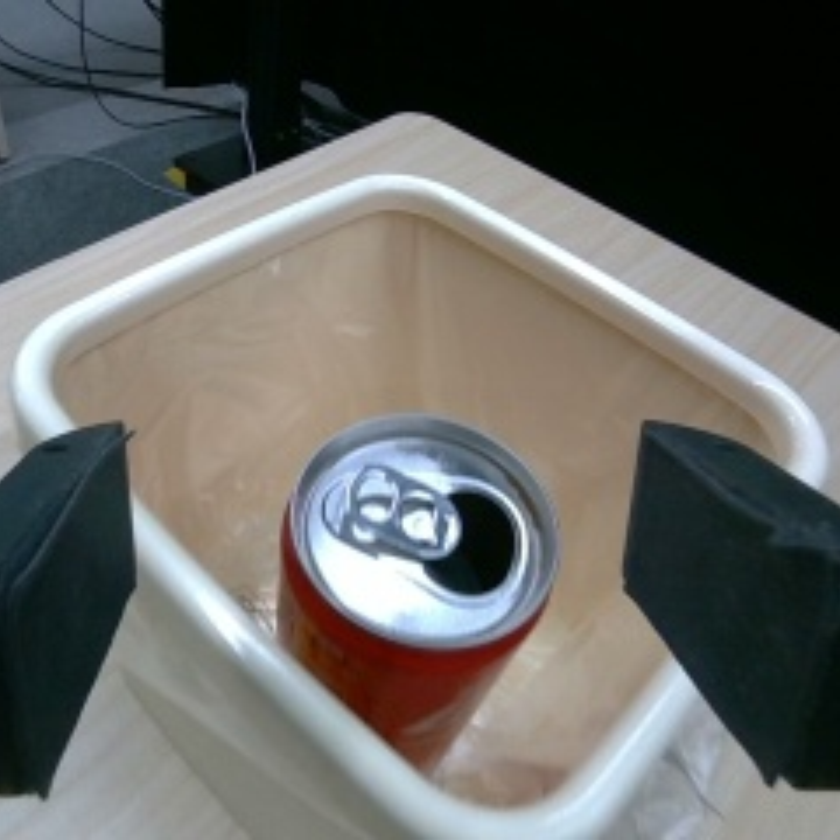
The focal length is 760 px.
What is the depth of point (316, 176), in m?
0.522
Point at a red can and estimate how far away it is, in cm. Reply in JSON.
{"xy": [421, 586], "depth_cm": 14.5}
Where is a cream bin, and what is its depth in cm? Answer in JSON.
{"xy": [92, 323], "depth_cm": 18.5}
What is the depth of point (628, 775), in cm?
13.0
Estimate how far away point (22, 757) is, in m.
0.068
